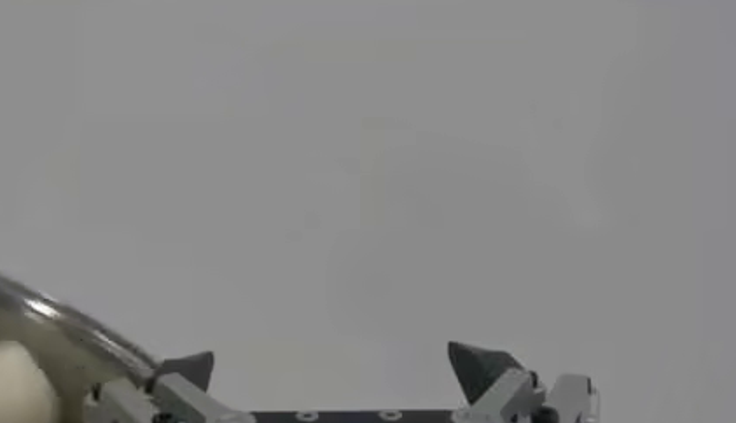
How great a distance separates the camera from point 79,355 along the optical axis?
1.160 ft

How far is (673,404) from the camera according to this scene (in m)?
0.503

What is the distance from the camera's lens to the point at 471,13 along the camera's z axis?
0.639 m

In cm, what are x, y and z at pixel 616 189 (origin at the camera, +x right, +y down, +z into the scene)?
(22.8, -2.0, 56.0)

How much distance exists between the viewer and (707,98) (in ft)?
1.868

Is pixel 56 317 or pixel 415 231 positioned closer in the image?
pixel 56 317

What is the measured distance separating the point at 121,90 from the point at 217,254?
25.4 centimetres

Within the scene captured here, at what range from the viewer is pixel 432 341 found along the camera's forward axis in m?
0.552

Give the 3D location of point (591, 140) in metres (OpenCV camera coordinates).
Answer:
(0.213, -0.068, 0.580)

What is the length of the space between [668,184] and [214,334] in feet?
1.523

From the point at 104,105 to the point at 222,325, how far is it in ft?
1.056

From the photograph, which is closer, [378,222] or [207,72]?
[378,222]

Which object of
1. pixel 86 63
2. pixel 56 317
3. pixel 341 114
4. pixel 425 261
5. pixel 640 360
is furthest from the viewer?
pixel 86 63

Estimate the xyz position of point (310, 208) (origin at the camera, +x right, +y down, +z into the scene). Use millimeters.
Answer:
(-63, -3, 617)

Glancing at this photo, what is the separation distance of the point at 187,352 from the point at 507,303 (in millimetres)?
330

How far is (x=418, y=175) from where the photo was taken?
60.8cm

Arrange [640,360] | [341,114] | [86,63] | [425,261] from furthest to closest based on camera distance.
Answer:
[86,63], [341,114], [425,261], [640,360]

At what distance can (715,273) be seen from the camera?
1.717 ft

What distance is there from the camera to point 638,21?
1.973ft

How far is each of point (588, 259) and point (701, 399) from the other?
0.143m

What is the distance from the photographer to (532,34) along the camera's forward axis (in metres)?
0.621

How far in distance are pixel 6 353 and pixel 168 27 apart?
492mm

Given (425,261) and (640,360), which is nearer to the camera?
(640,360)
